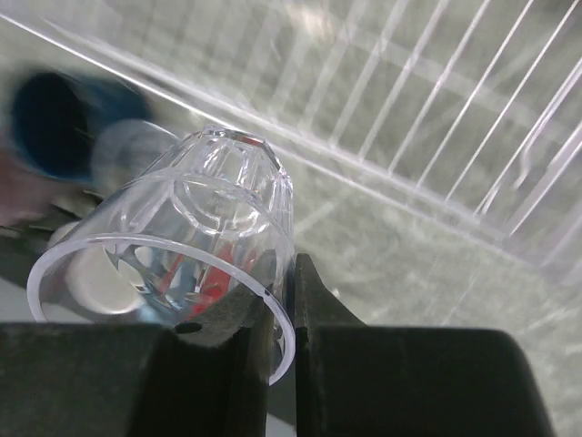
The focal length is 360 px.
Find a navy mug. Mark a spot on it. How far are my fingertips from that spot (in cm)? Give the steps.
Where the fingertips would meet: at (285, 261), depth ≈ 14.9 cm
Navy mug: at (61, 111), depth ≈ 31.3 cm
Ahead = object depth − fingertip depth = 31.3 − 14.9 = 16.4 cm
Right of the fingertips ≈ -20.4 cm
Down from the fingertips ≈ -11.1 cm
Total distance = √(ahead² + right² + down²) = √(16.4² + (-20.4)² + (-11.1)²) = 28.4 cm
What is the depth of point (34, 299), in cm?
10.5
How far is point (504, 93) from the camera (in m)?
0.298
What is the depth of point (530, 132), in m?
0.305
